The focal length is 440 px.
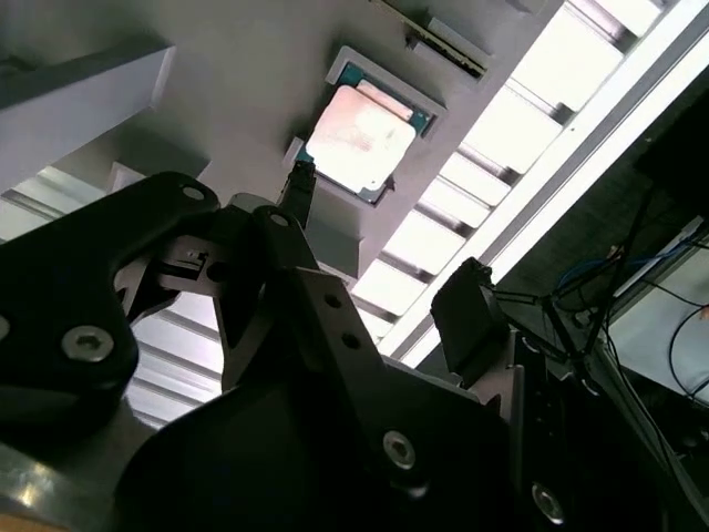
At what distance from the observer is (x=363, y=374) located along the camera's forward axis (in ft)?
0.243

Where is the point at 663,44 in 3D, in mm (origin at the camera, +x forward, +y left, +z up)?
(203, -145, 102)

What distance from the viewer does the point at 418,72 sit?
0.675 ft

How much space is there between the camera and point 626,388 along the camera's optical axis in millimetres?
1058

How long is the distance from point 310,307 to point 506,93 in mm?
183

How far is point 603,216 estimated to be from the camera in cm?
117.6

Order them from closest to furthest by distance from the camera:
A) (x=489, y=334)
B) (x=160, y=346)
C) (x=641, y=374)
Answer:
(x=489, y=334), (x=160, y=346), (x=641, y=374)

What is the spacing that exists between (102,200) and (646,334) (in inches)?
57.14

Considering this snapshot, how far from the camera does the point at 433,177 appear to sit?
0.236 meters

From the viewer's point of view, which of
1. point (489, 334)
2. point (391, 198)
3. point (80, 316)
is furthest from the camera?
point (391, 198)

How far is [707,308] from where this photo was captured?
1.161 meters

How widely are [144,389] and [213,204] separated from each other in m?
0.303

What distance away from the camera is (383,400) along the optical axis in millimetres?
71

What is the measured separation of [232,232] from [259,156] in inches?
5.39

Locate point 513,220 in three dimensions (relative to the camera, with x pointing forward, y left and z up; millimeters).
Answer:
(257, -94, 26)

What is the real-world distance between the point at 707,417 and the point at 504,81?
6.090 feet

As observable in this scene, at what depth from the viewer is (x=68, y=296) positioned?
0.066m

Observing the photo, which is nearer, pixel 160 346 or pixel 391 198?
pixel 391 198

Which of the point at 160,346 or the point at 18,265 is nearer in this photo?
the point at 18,265

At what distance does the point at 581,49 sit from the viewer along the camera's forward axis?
0.674ft

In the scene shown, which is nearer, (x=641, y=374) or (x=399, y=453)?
(x=399, y=453)

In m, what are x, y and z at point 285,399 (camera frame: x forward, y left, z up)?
(0.071, 0.011, -0.022)

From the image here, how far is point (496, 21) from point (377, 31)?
5.3 centimetres
